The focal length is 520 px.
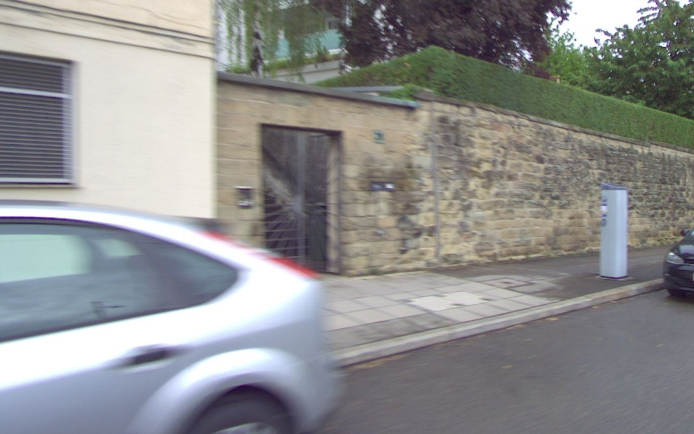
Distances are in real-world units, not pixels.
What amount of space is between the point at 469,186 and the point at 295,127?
157 inches

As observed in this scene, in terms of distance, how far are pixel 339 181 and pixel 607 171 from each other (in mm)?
8712

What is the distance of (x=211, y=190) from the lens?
711 centimetres

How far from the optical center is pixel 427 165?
9.62 m

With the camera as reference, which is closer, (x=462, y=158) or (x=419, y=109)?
(x=419, y=109)

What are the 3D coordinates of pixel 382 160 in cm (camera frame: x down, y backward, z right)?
(-95, -899, 64)

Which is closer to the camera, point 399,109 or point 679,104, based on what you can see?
point 399,109

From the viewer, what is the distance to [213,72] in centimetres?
703

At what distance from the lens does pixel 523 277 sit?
882 cm

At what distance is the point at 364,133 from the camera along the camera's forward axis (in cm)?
879

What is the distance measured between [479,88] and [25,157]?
27.5 ft

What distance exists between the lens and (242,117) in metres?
7.51

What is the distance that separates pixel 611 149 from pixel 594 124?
2.68 ft

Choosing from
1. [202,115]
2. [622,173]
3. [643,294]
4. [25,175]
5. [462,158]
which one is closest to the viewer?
[25,175]

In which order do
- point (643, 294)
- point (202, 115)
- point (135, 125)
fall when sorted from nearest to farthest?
1. point (135, 125)
2. point (202, 115)
3. point (643, 294)

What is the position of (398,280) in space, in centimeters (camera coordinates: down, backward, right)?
(98, -838, 84)

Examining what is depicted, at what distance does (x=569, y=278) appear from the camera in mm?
8942

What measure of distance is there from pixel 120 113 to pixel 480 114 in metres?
6.96

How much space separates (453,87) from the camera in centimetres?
1054

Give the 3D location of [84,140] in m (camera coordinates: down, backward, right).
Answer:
(-0.85, -6.22, -3.00)

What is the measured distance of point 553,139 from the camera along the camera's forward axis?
482 inches

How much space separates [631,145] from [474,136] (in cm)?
697
